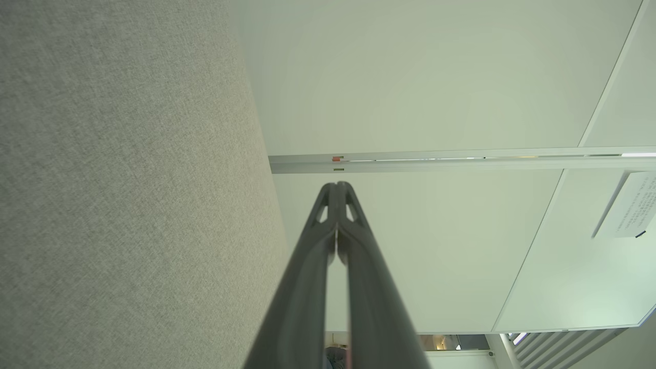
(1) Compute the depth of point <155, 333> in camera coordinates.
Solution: 18.9 cm.
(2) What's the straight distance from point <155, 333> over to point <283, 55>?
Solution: 64.0 cm.
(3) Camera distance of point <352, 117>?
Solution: 72.8 cm.
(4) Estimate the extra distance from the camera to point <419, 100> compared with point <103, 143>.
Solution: 53.7 cm.
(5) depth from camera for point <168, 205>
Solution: 20.2 cm.
